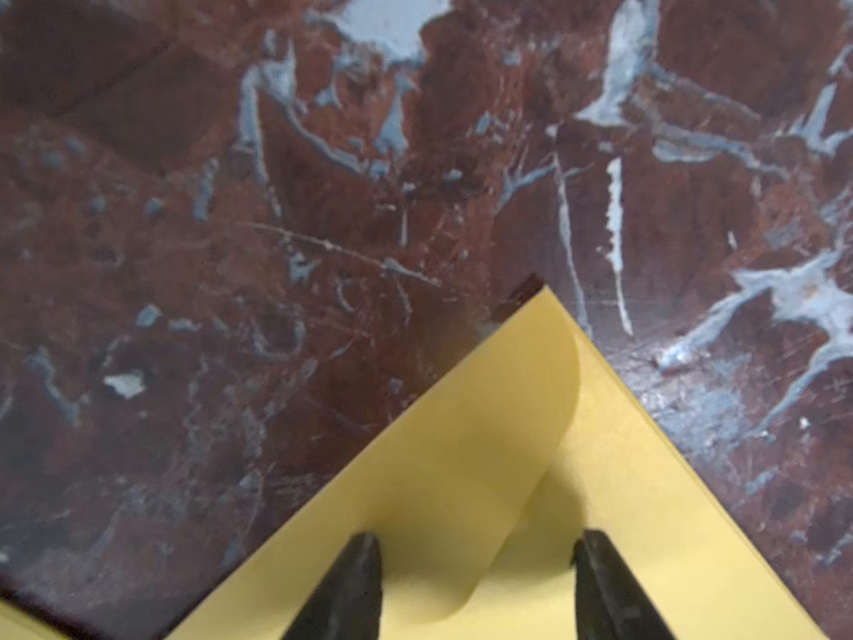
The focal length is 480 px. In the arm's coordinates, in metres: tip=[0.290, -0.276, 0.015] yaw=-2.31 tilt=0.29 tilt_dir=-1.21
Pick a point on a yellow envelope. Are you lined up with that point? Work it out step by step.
Yellow envelope: at (610, 488)
Where the gripper would land: (476, 545)
Offset right in the picture ≈ 0.027 m
Offset up in the picture ≈ 0.010 m
Picture right, in the arm's axes = (cos(yaw), sin(yaw)) = (cos(-2.31), sin(-2.31)) = (-0.674, -0.739)
Picture up, in the arm's axes = (-sin(yaw), cos(yaw)) = (0.739, -0.674)
Move = offset right × picture right + offset up × picture up = 0.027 × (-0.674, -0.739) + 0.010 × (0.739, -0.674) = (-0.011, -0.027) m
New position = tip + move = (0.290, -0.276) + (-0.011, -0.027) = (0.279, -0.303) m
Length of the move = √((-0.011)² + (-0.027)²) = 0.029 m
Lined up (within 0.02 m)? 0.029 ≥ 0.02, so no
